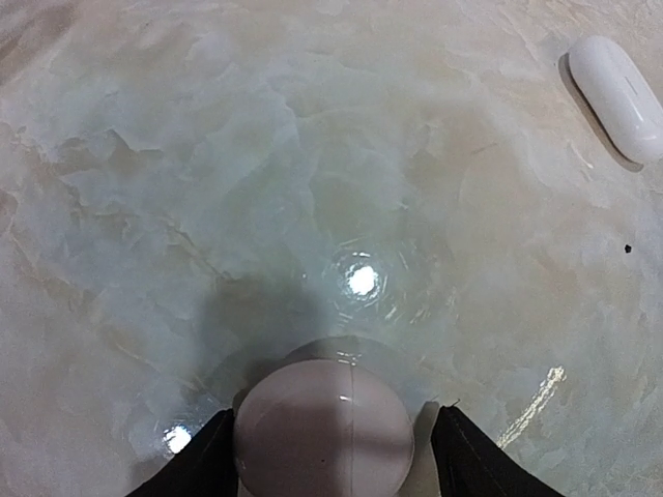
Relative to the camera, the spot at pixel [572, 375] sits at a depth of 10.4 cm.
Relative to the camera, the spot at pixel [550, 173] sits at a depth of 11.8 cm.
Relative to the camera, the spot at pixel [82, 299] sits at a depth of 10.0 cm.
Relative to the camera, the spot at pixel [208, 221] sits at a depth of 10.7 cm.
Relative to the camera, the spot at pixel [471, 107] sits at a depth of 12.1 cm.
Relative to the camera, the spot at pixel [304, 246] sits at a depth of 10.7 cm.
